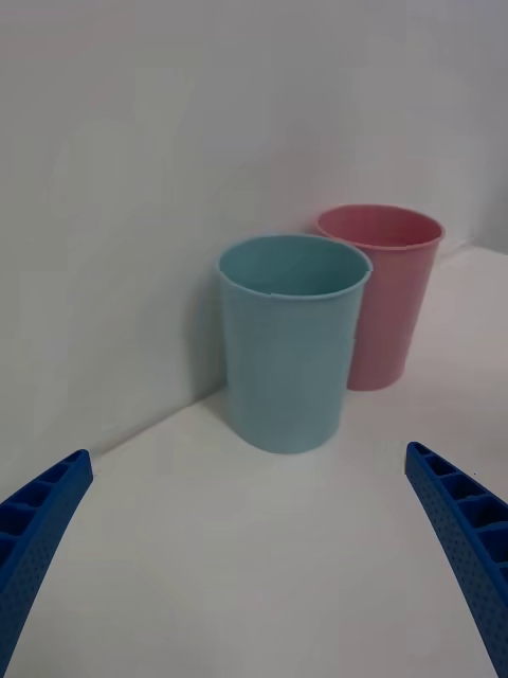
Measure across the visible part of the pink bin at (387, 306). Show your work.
Actual size ≈ 23.0 cm
Edge pixels: (374, 205), (406, 359)
Size in pixels = √((406 − 374)² + (359 − 205)²) = 157 px
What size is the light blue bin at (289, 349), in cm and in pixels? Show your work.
Actual size ≈ 26.5 cm
Edge pixels: (256, 447), (301, 236)
Size in pixels = √((301 − 256)² + (447 − 236)²) = 216 px
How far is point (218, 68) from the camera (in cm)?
40.9
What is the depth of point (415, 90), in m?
0.622
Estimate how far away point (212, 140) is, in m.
0.438
